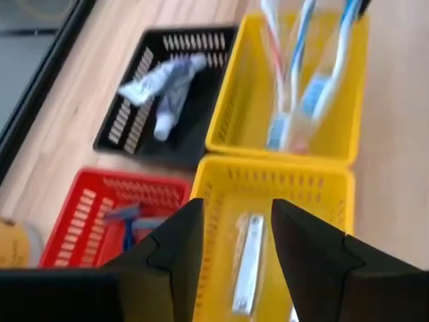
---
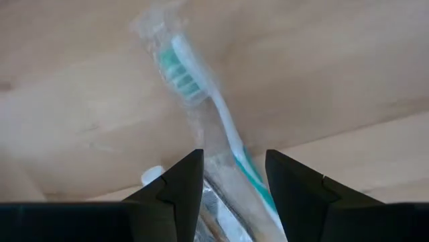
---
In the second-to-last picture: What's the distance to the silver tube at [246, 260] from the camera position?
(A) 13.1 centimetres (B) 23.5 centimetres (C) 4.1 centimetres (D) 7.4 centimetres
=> B
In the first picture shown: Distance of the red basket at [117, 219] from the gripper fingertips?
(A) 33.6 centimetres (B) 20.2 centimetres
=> B
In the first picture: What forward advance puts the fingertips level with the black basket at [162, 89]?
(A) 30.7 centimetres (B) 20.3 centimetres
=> B
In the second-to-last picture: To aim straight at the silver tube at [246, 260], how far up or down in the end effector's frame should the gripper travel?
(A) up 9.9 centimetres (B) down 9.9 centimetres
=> B
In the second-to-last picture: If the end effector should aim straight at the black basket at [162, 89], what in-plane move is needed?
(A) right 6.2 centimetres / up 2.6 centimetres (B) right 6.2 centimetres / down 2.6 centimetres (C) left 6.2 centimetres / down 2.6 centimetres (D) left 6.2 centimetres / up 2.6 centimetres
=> D
